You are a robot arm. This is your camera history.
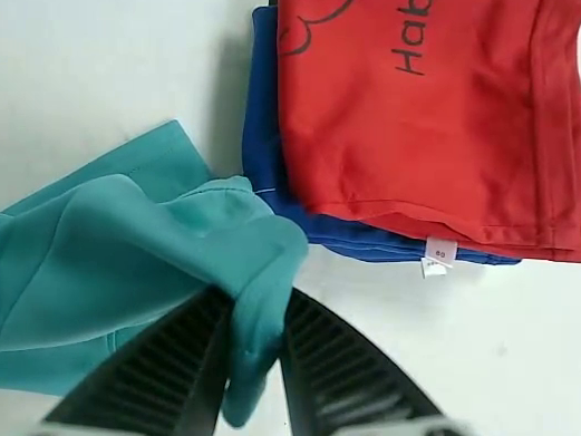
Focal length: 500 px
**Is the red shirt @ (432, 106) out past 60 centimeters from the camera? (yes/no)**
no

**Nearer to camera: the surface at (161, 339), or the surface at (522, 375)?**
the surface at (161, 339)

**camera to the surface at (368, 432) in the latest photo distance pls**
7.7 centimeters

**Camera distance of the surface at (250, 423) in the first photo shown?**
27.5 centimeters

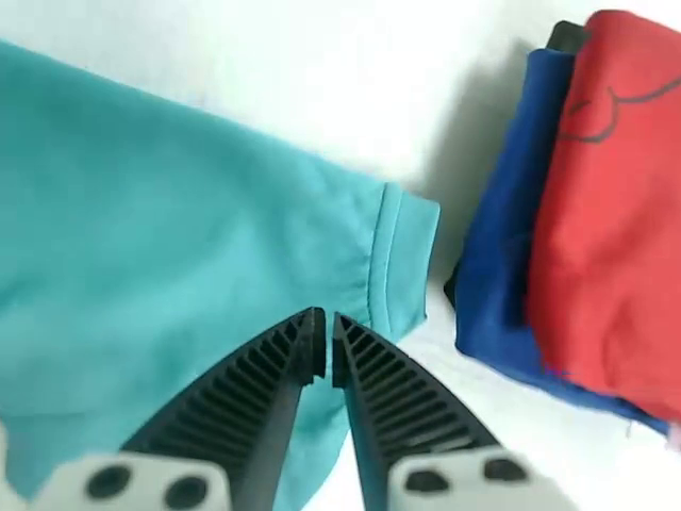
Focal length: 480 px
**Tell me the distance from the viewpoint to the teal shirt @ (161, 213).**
21.2 centimeters

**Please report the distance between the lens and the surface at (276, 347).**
11.6 centimeters

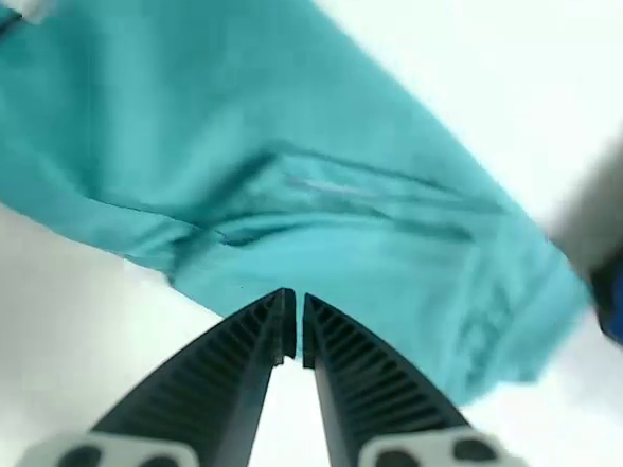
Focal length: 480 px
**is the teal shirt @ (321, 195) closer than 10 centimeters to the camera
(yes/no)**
no

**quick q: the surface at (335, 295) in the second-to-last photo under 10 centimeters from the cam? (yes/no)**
no

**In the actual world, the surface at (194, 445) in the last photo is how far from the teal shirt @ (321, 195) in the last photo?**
14.6 centimeters

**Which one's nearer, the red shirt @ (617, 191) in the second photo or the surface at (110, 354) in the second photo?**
the red shirt @ (617, 191) in the second photo

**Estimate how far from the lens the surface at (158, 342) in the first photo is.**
10.5 centimeters

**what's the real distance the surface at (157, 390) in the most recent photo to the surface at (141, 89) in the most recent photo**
14.8 centimeters

